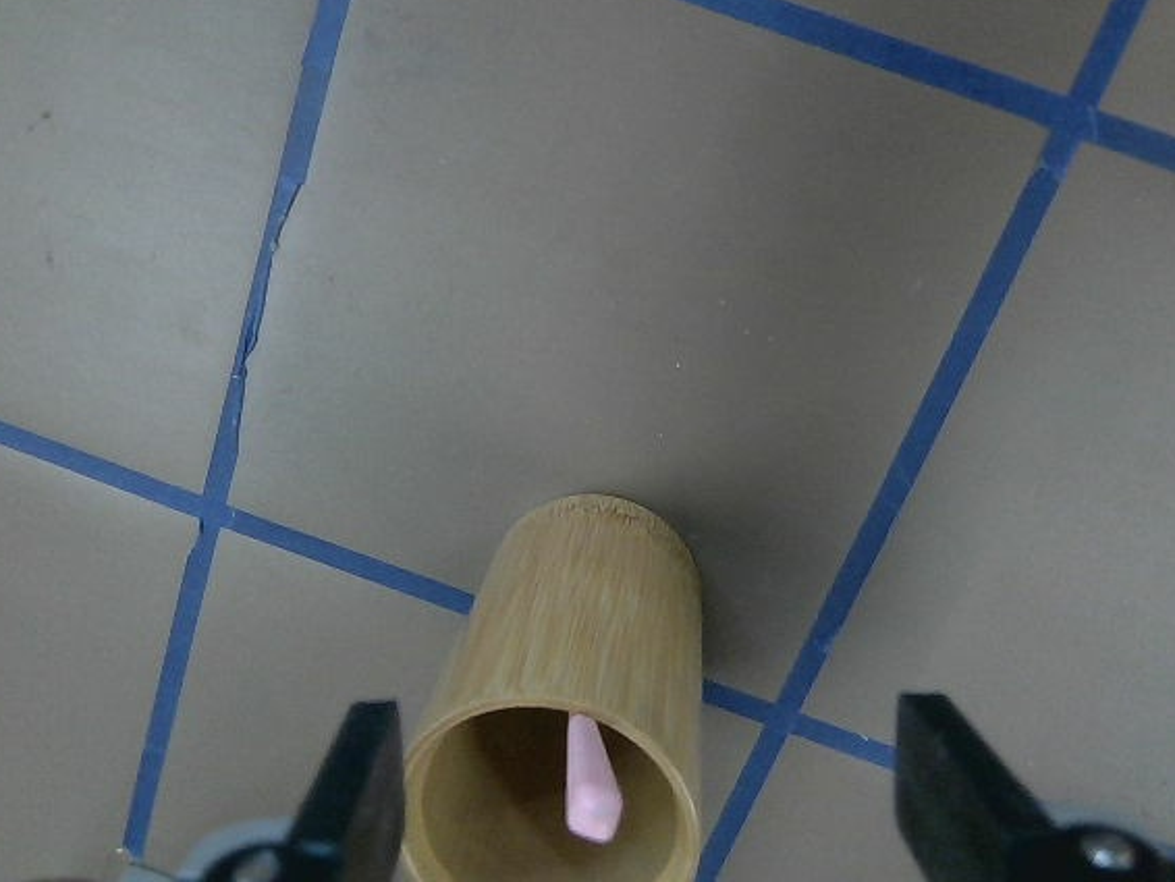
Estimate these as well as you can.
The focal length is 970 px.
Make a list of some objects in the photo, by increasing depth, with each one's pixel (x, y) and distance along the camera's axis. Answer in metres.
pink object: [592, 793], 0.250 m
beige plastic cup: [590, 602], 0.281 m

